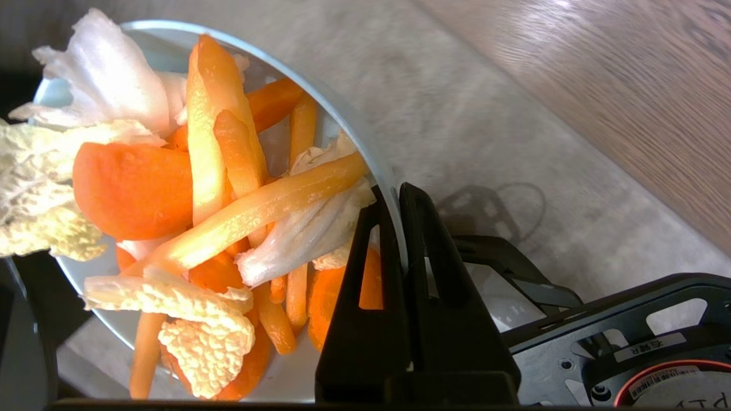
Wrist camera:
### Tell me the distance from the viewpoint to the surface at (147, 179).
10.9cm.

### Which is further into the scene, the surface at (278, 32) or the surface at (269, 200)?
The surface at (278, 32).

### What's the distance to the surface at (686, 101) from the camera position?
61.0cm.

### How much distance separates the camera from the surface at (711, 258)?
68.4cm.

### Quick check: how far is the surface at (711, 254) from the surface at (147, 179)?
92.2cm.

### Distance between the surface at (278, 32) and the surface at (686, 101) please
73.7cm.

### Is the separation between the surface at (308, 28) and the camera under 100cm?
Yep.

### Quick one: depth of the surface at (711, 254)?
68.2cm.

